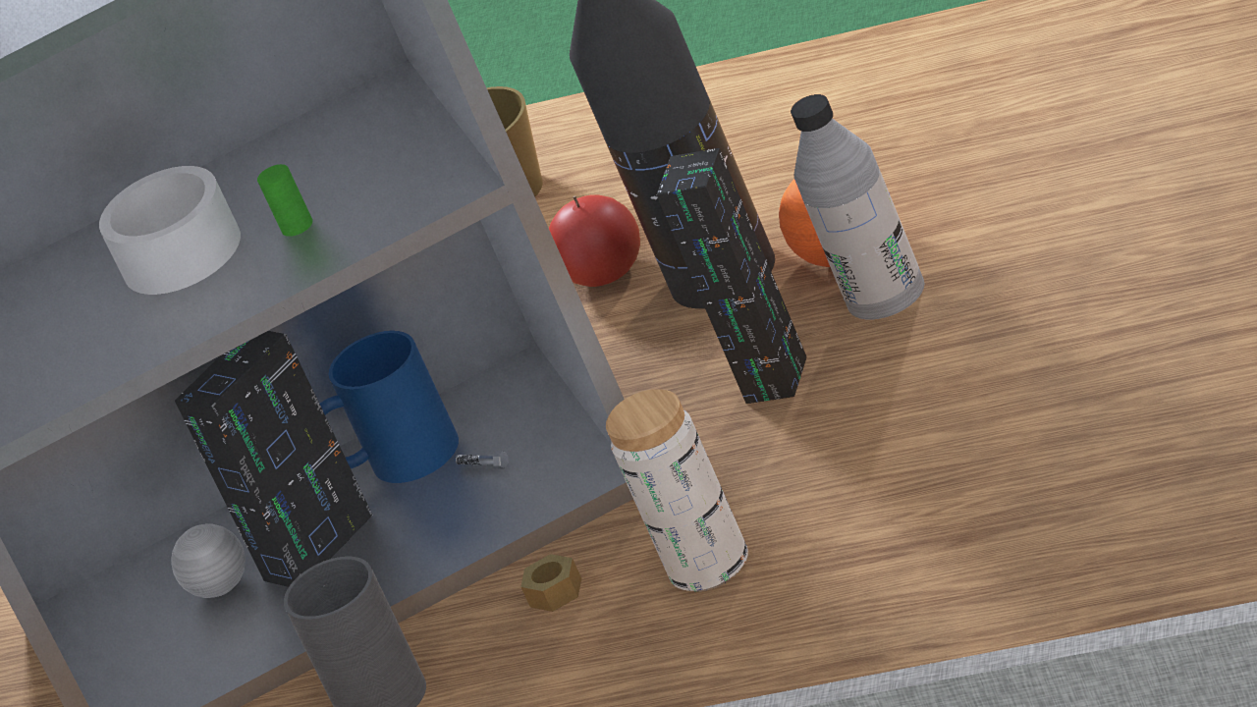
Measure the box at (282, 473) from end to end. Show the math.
Real size ≈ 18.5 cm
Edges: (223, 353), (325, 559)
Size in the image = √((325 − 223)² + (559 − 353)²) = 230 px
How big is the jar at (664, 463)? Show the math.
Real size ≈ 15.7 cm
Edges: (634, 395), (718, 585)
Size in the image = √((718 − 634)² + (585 − 395)²) = 208 px
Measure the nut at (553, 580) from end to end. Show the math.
Real size ≈ 4.3 cm
Edges: (525, 595), (577, 569)
Size in the image = √((577 − 525)² + (595 − 569)²) = 58 px
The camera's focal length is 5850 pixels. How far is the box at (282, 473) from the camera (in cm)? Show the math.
Distance = focal length × real size / size in the image = 5850 × 18.5 / 230 = 470.5 cm
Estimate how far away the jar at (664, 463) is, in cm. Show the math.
Distance = focal length × real size / size in the image = 5850 × 15.7 / 208 = 441.6 cm
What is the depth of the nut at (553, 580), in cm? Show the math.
Distance = focal length × real size / size in the image = 5850 × 4.3 / 58 = 433.7 cm
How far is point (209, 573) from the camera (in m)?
4.460
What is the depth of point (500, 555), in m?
4.415
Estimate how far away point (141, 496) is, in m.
4.564
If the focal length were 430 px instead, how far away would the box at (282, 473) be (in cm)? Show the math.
Distance = focal length × real size / size in the image = 430 × 18.5 / 230 = 34.6 cm
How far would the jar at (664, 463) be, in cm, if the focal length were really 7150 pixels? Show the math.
Distance = focal length × real size / size in the image = 7150 × 15.7 / 208 = 539.7 cm
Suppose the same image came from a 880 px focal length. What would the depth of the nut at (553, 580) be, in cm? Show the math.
Distance = focal length × real size / size in the image = 880 × 4.3 / 58 = 65.2 cm
